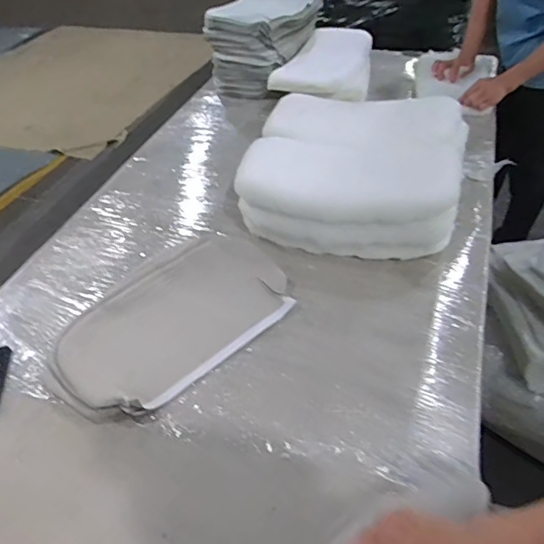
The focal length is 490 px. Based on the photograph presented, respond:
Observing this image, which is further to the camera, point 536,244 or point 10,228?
point 10,228

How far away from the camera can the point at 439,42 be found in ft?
8.48

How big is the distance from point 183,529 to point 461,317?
0.62 metres

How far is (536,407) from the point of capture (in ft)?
4.44

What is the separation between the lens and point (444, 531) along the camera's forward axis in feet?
1.49

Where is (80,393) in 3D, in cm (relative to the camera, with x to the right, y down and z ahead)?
(-33.0, 20.9, 85.0)

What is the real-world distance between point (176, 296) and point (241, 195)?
0.26m

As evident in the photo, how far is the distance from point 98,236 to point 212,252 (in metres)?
0.32

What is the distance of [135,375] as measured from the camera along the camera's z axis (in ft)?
2.93

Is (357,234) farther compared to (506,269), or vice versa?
(506,269)

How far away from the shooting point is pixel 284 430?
0.81 meters

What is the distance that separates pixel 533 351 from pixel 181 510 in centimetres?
98.4

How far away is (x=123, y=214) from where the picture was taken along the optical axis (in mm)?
1279

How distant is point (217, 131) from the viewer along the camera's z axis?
1556 mm

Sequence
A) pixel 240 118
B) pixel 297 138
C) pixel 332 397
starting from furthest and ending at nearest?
pixel 240 118 → pixel 297 138 → pixel 332 397

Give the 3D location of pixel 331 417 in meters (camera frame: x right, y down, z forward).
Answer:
(0.097, 0.236, 0.813)

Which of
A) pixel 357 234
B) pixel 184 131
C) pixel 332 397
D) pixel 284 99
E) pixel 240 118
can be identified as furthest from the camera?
pixel 240 118

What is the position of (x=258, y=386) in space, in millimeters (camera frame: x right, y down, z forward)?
(-24, 199, 864)

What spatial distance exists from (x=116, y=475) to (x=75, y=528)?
8.7cm

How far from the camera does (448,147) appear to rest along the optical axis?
1072 millimetres

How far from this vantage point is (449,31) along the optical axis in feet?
8.08

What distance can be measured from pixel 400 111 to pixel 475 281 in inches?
16.78
